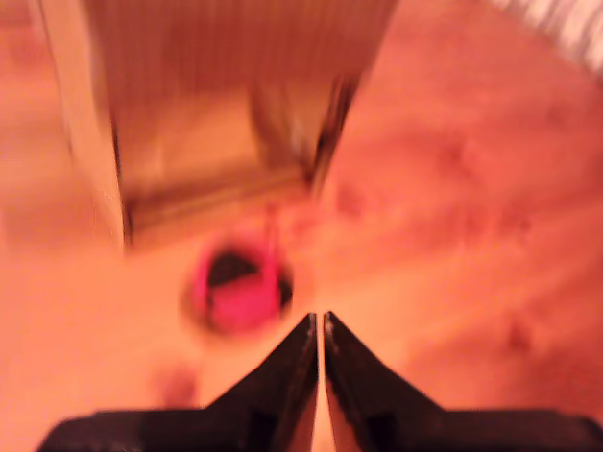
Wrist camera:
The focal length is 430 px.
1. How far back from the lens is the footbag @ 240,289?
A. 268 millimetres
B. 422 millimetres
A
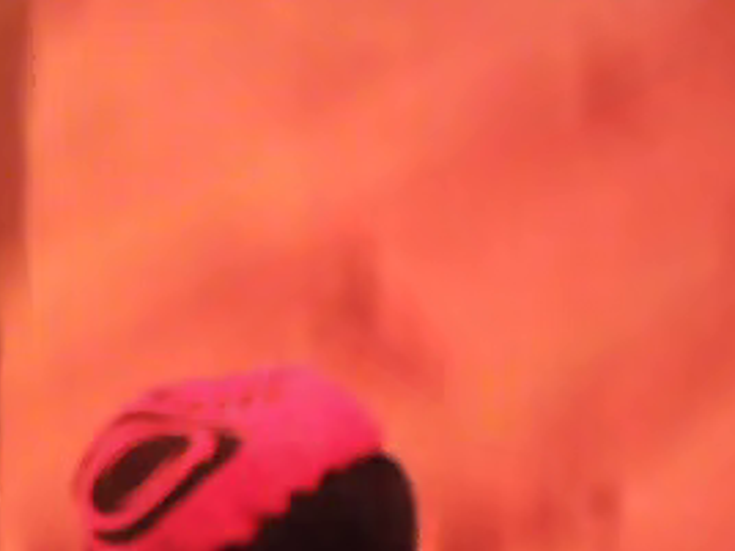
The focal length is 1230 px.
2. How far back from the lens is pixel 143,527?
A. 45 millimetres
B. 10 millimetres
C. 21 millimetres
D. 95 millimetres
D
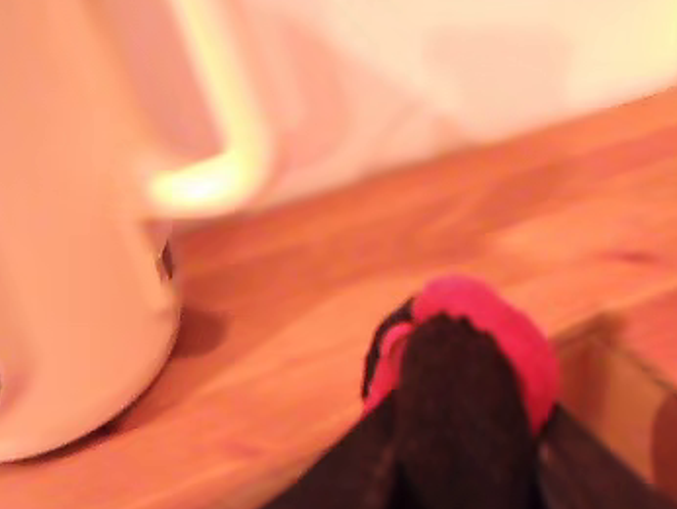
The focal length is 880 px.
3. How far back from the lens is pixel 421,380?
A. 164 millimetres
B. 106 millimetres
B
